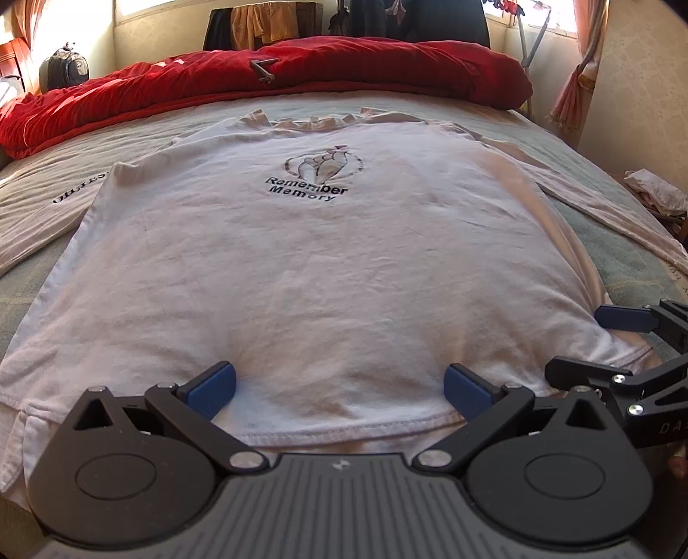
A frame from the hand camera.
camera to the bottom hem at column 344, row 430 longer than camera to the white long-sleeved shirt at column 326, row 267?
No
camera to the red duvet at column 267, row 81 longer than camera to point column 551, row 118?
No
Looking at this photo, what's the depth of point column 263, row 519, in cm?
4.3 centimeters
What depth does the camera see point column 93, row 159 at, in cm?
39.8 centimeters
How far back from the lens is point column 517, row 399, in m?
0.079 meters
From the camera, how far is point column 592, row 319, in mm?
179 millimeters
